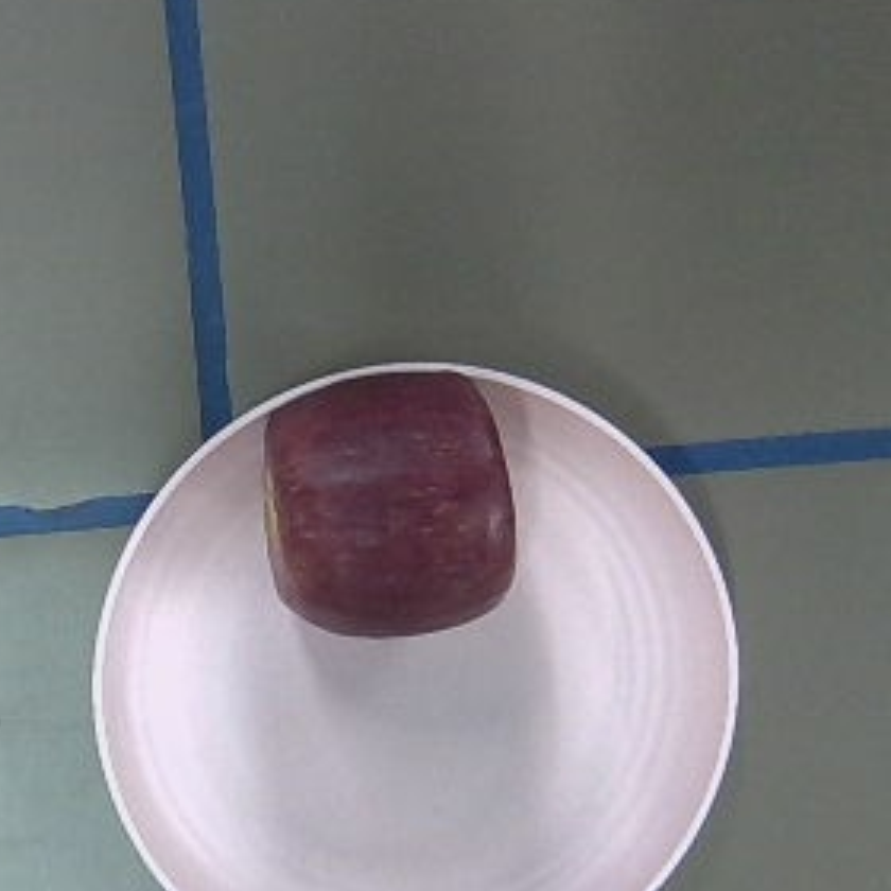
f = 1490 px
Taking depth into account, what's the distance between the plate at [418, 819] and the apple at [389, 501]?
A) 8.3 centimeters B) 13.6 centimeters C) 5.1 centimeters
B

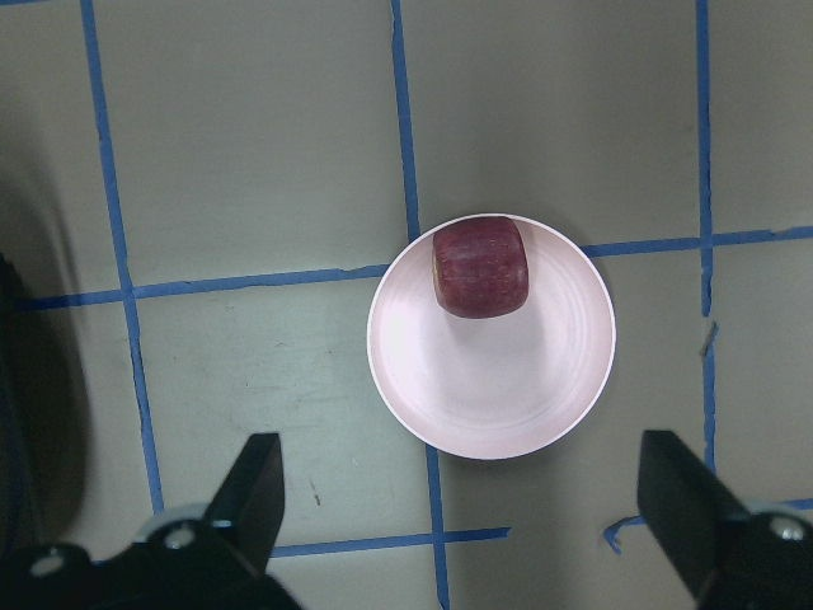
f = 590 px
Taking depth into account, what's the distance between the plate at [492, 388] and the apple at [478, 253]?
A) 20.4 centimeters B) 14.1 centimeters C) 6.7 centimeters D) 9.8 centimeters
B

